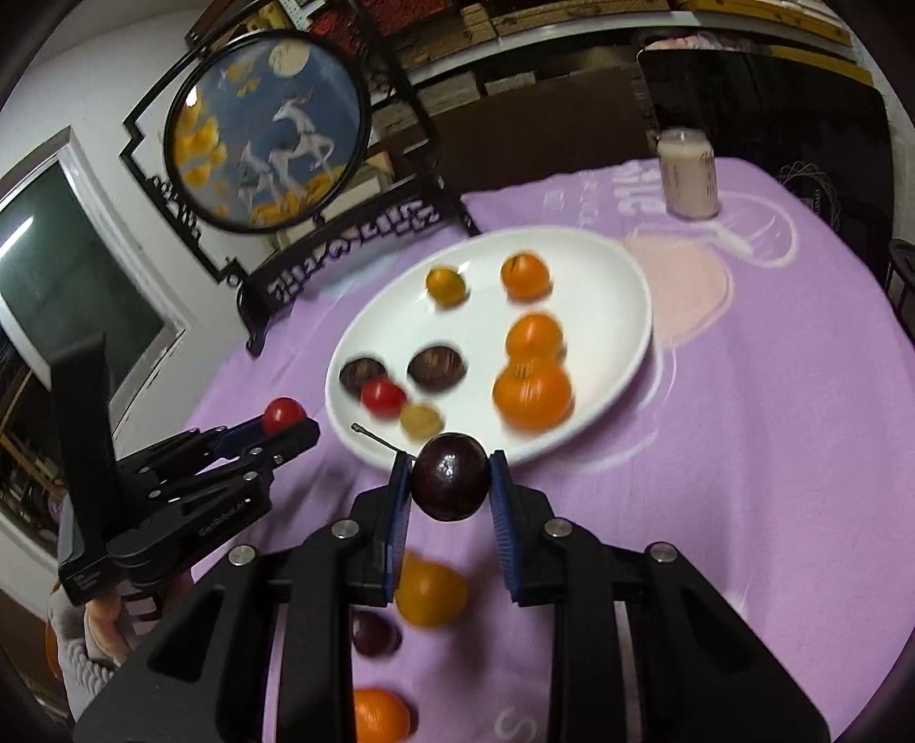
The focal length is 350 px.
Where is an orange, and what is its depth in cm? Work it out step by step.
Location: (532, 393)
Endpoints: (492, 394), (572, 394)
Span in pixels = 572 - 492 = 80 px
True span ~ 4.4 cm
Distance from the camera = focal length * true span / span in pixels = 350 * 4.4 / 80 = 19.3 cm
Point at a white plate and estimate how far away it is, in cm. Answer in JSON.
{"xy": [599, 300], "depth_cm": 24.8}
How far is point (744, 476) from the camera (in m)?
0.126
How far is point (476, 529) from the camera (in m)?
0.181
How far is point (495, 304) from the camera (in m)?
0.301
